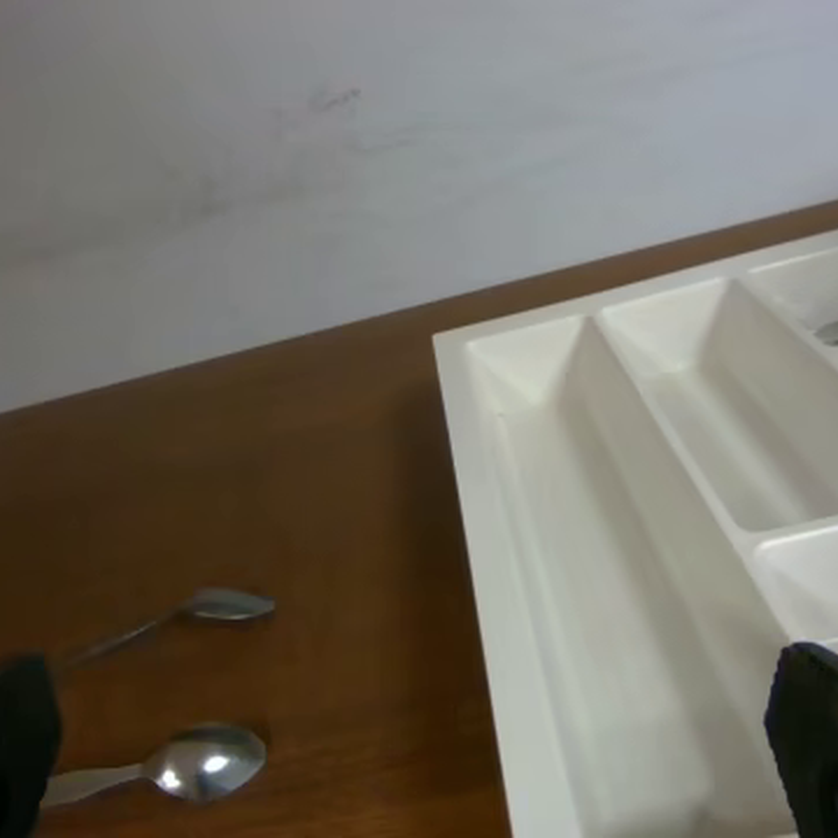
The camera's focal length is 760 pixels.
- What is the remaining forward travel for the fingers to reach the spoon at pixel (208, 764), in mm?
- Around 127mm
- Q: in the gripper's own frame, how should the end effector translate to align with the spoon at pixel (208, 764), in mm?
- 79mm to the left, then 169mm down
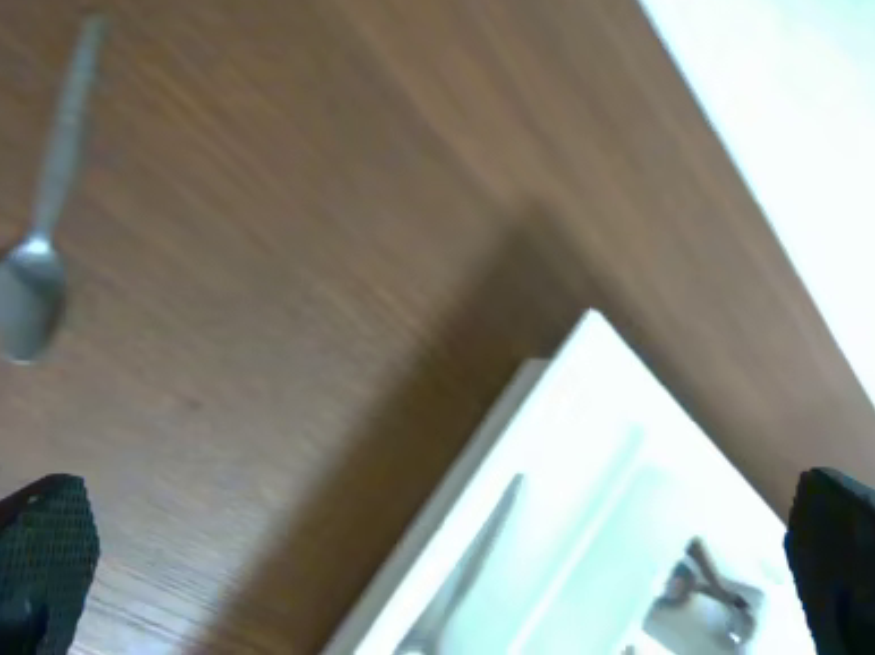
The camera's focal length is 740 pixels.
- What is the remaining forward travel for the fingers to reach the spoon, in mm?
- Around 171mm
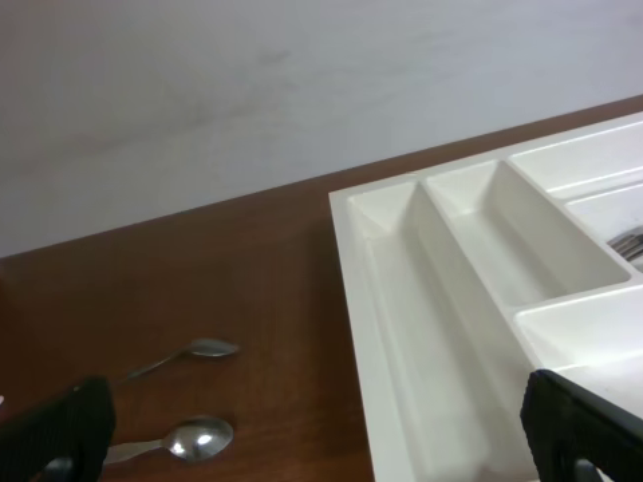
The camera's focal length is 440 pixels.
- What is the remaining forward travel for the fingers to reach the spoon at pixel (200, 439), in mm?
- Around 125mm
